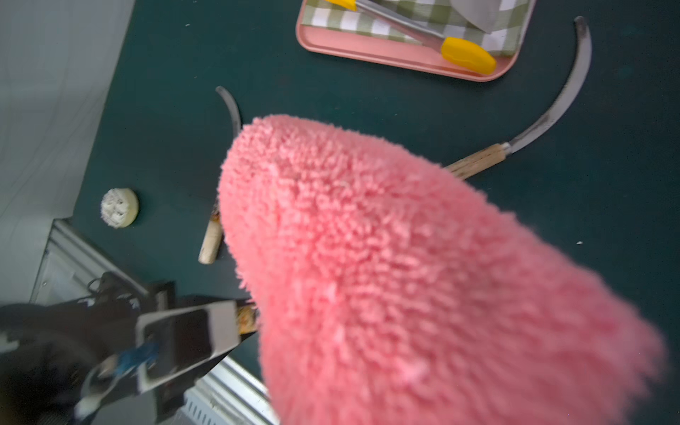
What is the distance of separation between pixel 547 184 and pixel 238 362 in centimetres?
50.0

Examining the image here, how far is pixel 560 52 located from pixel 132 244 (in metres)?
0.746

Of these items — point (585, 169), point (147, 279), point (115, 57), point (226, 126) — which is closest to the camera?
point (585, 169)

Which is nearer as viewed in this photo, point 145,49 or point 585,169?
point 585,169

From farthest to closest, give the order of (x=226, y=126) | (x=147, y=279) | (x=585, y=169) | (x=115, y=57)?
(x=115, y=57)
(x=147, y=279)
(x=226, y=126)
(x=585, y=169)

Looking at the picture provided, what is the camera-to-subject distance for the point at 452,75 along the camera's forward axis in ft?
1.005

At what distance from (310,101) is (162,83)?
0.335 metres

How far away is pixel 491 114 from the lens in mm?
301

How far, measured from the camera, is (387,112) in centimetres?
33.9

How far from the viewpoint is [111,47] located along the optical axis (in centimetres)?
51.0

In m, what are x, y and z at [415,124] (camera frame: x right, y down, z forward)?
(0.094, -0.106, 0.327)

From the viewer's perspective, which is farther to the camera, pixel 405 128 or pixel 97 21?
pixel 97 21

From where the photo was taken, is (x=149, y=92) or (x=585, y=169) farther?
(x=149, y=92)

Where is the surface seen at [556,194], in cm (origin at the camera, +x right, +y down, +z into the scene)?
(24.4, -1.4, 27.8)

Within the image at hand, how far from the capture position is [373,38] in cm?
34.1

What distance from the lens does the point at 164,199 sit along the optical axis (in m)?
0.456

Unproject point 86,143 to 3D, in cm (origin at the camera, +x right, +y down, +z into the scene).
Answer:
(-57.2, -13.2, 52.5)

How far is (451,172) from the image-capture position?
0.294m

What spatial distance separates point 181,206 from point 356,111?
36.0 centimetres

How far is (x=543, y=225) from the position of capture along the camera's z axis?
11.04 inches

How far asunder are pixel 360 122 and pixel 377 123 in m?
0.024

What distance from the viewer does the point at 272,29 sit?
0.403 meters

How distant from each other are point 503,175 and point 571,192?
72 millimetres
